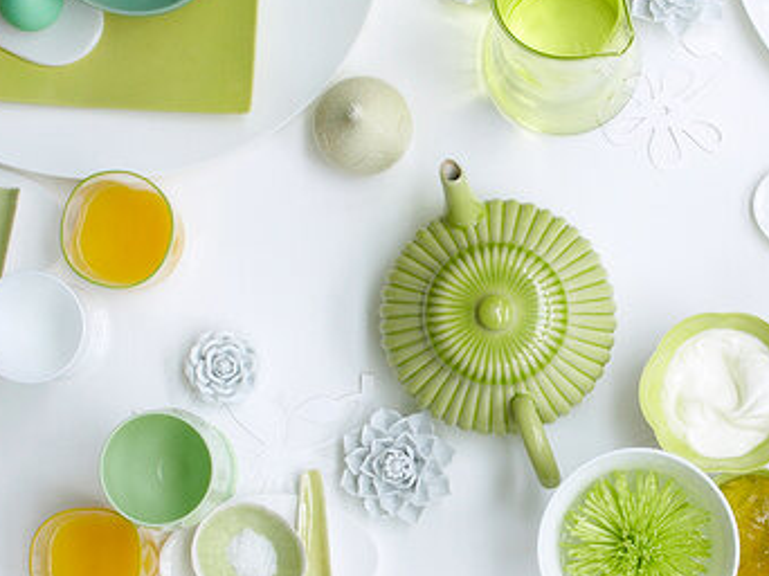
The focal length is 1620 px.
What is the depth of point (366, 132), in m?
1.004
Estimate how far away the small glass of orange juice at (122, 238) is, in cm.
102.0
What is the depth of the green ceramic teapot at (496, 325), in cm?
97.9
